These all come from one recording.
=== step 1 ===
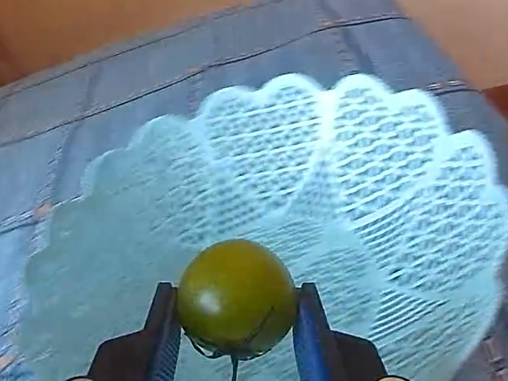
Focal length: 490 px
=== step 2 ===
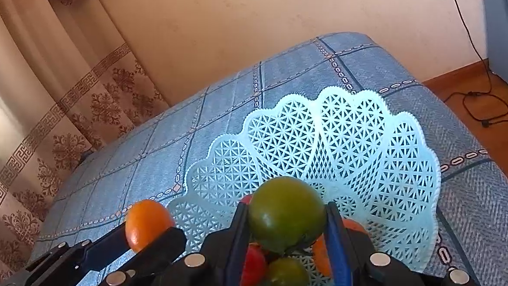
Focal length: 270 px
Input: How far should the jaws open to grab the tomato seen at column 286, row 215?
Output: About 3.3cm
